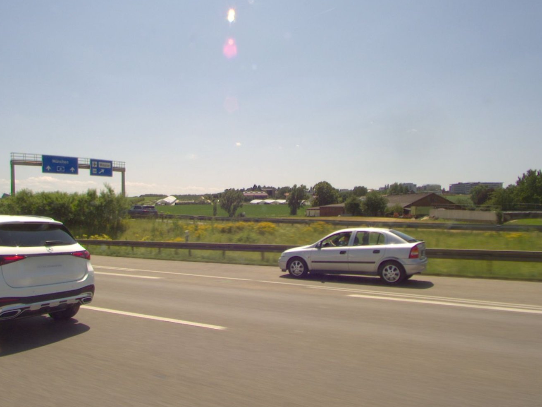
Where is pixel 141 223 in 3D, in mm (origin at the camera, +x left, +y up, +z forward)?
(11277, -1639, 34145)

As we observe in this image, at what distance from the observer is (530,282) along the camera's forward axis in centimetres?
1178

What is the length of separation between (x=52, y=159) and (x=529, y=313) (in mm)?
61515

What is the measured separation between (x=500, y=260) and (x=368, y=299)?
6260mm

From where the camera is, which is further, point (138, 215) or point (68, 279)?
point (138, 215)

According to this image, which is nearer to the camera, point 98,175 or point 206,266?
point 206,266

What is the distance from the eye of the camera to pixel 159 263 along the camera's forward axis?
649 inches

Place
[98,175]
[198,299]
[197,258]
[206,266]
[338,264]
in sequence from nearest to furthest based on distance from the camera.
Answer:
[198,299] → [338,264] → [206,266] → [197,258] → [98,175]

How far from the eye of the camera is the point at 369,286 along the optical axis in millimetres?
10608

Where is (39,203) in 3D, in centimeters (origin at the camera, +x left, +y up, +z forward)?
(1987, 5, 3298)

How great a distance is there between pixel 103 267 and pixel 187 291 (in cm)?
487

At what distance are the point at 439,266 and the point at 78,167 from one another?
5990 centimetres

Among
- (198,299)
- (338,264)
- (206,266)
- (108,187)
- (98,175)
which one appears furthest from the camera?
(98,175)

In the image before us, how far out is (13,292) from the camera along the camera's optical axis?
404 cm

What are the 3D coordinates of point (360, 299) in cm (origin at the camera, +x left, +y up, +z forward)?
(-183, -192, 858)

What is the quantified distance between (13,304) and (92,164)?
62.8 metres

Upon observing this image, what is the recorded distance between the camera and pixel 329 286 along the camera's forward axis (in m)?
10.6

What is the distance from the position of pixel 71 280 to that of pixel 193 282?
668cm

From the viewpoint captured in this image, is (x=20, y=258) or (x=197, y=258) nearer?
(x=20, y=258)

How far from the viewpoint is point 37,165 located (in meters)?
55.3

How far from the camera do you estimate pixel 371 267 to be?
10815 mm

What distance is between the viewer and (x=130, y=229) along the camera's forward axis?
32356mm

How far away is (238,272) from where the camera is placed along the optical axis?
533 inches
